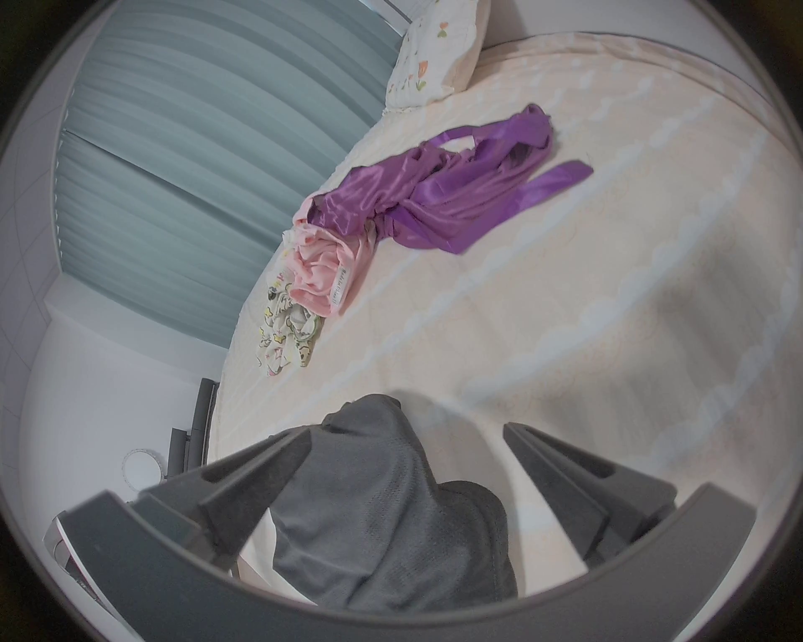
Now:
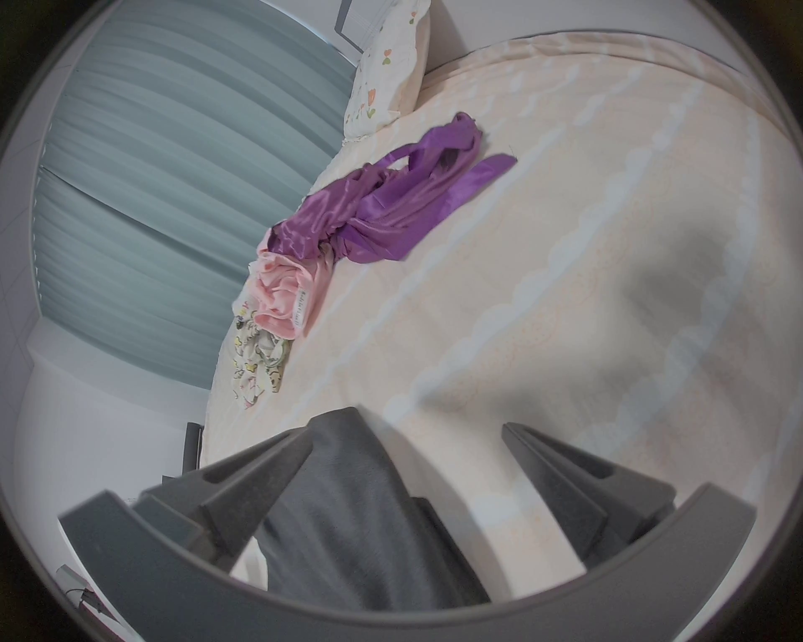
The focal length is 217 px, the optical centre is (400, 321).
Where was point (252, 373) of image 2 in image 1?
[280, 343]
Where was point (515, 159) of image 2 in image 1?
[591, 170]
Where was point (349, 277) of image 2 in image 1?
[394, 260]
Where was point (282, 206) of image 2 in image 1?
[315, 172]
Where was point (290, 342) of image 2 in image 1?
[323, 319]
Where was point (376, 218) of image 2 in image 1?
[433, 204]
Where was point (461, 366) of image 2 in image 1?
[518, 379]
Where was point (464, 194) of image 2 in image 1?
[535, 196]
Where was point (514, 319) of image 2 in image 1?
[577, 343]
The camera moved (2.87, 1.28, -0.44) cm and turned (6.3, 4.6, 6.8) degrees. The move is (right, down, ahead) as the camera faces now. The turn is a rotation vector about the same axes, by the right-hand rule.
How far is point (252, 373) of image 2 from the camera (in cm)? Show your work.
In image 1: (280, 343)
Lens distortion: too large to triangulate
Estimated depth ≈ 32.5 cm
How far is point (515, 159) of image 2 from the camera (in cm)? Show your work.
In image 1: (591, 170)
Lens distortion: too large to triangulate
Estimated depth ≈ 13.9 cm
